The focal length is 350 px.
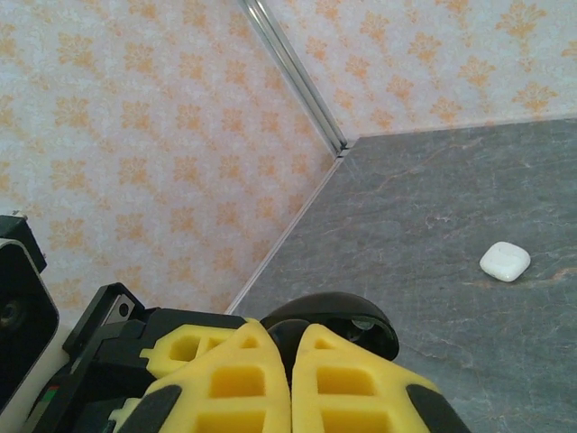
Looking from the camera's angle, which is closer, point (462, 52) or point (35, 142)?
point (35, 142)

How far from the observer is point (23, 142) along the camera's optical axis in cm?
50.0

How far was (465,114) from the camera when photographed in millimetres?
633

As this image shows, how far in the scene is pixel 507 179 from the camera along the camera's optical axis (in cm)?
50.9

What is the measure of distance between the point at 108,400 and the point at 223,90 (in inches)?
25.62

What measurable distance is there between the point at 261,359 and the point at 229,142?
2.214 feet

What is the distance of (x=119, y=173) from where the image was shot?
1.924ft

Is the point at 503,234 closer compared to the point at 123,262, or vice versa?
the point at 503,234

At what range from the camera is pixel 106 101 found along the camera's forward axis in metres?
0.564

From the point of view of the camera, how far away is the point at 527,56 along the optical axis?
1.663ft

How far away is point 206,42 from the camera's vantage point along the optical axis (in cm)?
66.3

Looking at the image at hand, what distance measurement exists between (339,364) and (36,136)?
23.58 inches

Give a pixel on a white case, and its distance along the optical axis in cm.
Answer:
(505, 260), 40.7 cm

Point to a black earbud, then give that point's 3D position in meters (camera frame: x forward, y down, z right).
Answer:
(293,342), at (0.083, 0.030, 0.000)

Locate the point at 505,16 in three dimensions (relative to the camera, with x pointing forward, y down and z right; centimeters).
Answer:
(48.7, -27.5, 29.8)

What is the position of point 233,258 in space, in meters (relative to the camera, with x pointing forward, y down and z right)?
(0.741, 0.094, -0.124)

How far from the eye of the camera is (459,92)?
61.0 centimetres

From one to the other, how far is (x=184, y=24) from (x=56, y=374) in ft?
2.129

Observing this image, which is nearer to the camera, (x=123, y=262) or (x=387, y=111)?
(x=123, y=262)
